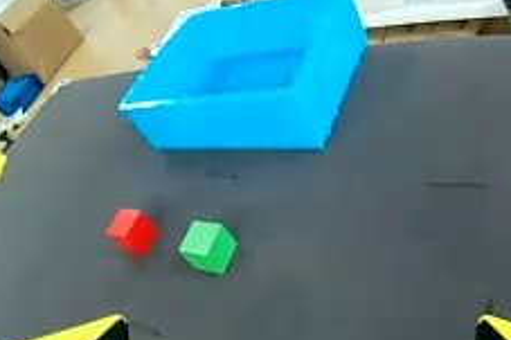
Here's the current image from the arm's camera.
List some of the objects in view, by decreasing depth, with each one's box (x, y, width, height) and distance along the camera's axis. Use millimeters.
1. red cube: [106, 209, 52, 48], 407 mm
2. green cube: [178, 221, 58, 54], 352 mm

